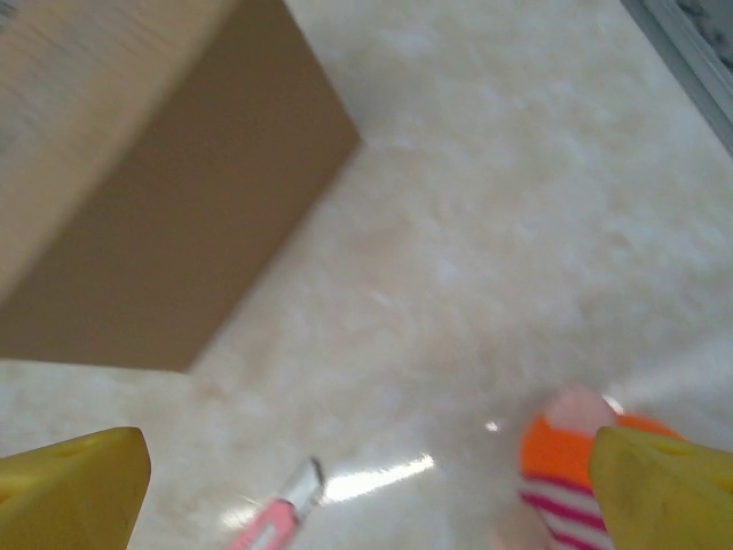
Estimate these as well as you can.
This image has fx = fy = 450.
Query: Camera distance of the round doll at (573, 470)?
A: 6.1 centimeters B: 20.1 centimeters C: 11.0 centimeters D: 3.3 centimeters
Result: B
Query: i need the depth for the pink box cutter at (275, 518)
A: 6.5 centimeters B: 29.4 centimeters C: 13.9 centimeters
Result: B
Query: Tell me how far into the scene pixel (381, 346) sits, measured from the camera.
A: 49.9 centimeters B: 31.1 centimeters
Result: B
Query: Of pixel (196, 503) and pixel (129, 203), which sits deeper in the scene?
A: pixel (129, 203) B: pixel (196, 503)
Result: B
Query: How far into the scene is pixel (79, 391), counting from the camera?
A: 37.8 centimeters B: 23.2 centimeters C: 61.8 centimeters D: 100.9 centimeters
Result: A
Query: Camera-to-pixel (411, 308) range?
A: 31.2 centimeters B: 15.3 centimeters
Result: A
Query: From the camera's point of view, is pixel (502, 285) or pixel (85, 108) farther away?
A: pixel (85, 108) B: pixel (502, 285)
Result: B
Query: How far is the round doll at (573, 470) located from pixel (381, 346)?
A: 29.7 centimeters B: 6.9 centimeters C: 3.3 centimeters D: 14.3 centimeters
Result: D
